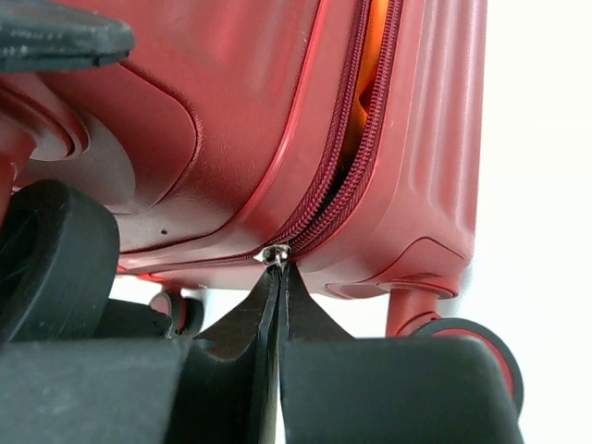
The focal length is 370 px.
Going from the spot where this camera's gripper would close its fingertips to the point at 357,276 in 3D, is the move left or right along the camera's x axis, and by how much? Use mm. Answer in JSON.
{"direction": "right", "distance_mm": 34}

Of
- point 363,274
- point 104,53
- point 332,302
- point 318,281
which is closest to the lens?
point 104,53

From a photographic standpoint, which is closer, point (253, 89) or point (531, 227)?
point (253, 89)

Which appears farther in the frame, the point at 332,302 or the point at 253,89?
the point at 332,302

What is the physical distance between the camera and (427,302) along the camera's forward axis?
0.201 meters

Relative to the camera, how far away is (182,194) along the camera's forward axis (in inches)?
4.19

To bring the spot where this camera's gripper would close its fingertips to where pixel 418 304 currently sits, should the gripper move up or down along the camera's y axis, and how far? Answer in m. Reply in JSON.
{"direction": "down", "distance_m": 0.024}

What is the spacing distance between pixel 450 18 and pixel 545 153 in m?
0.097

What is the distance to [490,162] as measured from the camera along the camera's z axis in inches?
9.13

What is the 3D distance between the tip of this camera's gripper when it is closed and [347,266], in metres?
0.030

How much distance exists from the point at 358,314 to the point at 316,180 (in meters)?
0.171

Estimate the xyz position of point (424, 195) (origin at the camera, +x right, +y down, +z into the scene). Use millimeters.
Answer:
(54, -12, 155)

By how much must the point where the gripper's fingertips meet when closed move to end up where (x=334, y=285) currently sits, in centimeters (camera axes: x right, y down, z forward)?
(2.6, 1.6, 6.3)

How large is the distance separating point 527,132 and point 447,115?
8.2cm

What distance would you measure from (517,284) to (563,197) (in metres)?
0.053

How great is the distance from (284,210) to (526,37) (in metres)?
0.232

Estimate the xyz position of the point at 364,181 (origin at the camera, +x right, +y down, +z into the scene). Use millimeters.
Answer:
(23, -14, 123)

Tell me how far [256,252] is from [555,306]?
0.512 ft

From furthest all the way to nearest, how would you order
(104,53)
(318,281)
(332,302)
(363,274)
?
(332,302) > (318,281) > (363,274) > (104,53)

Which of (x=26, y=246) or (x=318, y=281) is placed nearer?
(x=26, y=246)

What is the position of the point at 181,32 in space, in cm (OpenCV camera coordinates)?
(-2.9, -4.7, 9.0)

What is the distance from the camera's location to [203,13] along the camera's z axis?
92 millimetres

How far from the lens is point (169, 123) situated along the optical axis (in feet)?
0.302

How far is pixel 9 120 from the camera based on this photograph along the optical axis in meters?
0.082

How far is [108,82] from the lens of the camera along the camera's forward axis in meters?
0.083

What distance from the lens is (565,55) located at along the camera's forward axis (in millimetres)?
218

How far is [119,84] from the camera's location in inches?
3.30
